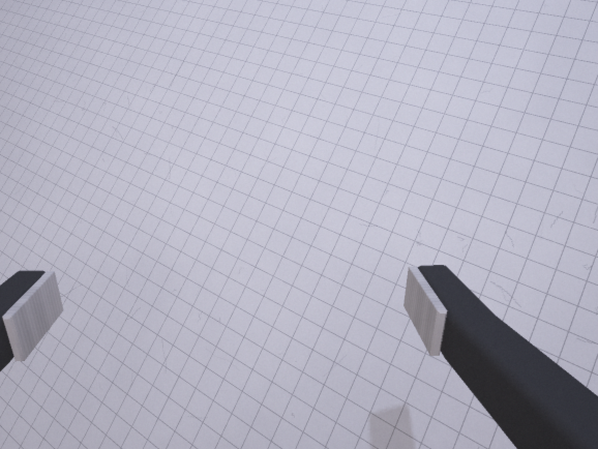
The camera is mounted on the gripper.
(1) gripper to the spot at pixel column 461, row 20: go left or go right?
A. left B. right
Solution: B. right
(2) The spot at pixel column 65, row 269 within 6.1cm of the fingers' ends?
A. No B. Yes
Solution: A. No
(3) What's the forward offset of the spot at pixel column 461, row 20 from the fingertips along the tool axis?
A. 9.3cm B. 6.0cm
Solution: A. 9.3cm
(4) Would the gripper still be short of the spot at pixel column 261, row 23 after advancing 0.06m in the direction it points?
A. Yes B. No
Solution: A. Yes
